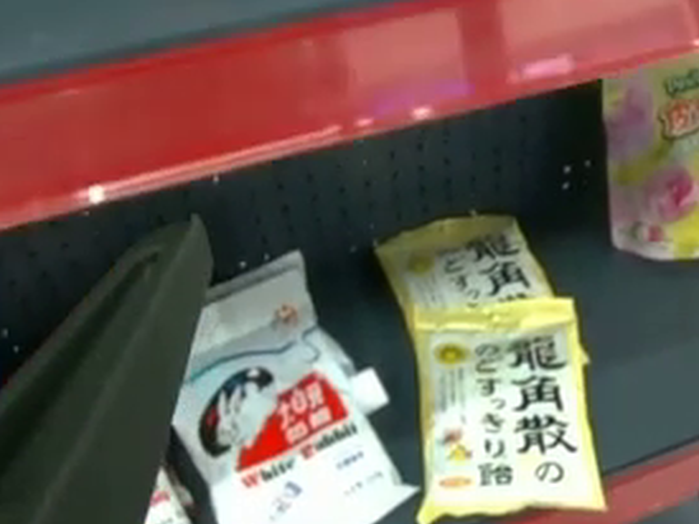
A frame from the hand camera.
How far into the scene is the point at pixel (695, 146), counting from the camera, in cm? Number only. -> 66.8
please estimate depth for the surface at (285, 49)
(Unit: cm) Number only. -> 27.5
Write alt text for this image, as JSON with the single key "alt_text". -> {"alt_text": "Bags of candy on a dark shelf with red edges, with a dark gripper finger in the left foreground"}
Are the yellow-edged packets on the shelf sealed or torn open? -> They appear to be sealed.
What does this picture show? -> A close view of a dark store shelf with red edging, holding white White Rabbit candy bags, yellow packets with Japanese writing and a pink-flowered pouch, with a dark gripper finger reaching in at the left.
